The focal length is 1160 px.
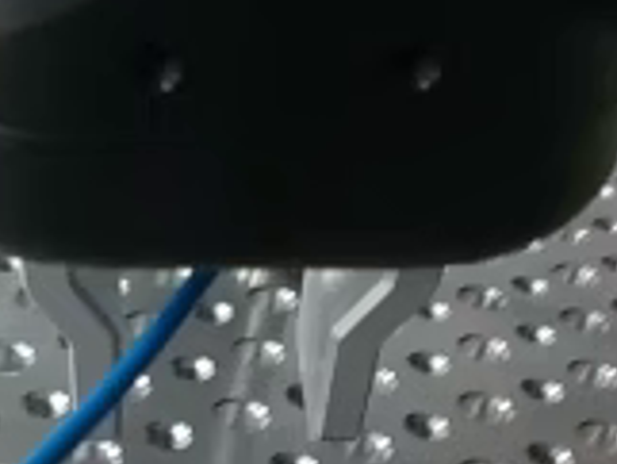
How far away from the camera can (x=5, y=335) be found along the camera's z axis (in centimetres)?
19.1

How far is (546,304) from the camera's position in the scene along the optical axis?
0.243 meters

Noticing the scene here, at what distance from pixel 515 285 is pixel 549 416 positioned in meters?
0.050

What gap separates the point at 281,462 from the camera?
17.8cm

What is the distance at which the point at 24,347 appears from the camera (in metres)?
0.190

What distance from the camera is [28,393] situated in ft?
0.585

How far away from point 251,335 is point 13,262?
48 millimetres

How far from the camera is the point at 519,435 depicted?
199 mm

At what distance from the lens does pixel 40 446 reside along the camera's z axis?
0.167 meters

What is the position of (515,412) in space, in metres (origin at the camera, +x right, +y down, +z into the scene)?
(0.035, 0.031, 0.205)

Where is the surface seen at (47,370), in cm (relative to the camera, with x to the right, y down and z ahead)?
(-4.2, 2.2, 18.5)

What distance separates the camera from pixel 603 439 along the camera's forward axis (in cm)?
20.7

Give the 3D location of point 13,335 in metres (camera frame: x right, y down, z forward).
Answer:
(-0.050, 0.017, 0.192)

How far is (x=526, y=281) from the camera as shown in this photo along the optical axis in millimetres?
252
